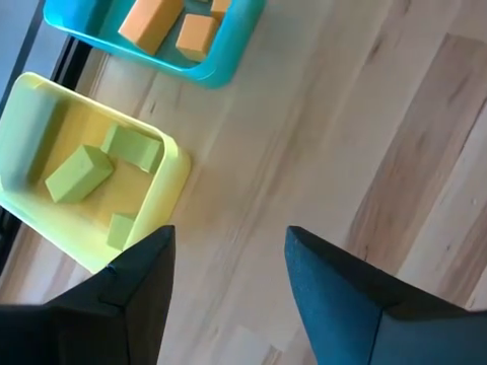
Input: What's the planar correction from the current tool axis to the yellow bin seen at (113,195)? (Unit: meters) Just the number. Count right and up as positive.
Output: (-0.106, -0.069)
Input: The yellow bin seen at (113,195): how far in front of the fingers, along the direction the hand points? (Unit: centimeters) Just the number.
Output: 21.7
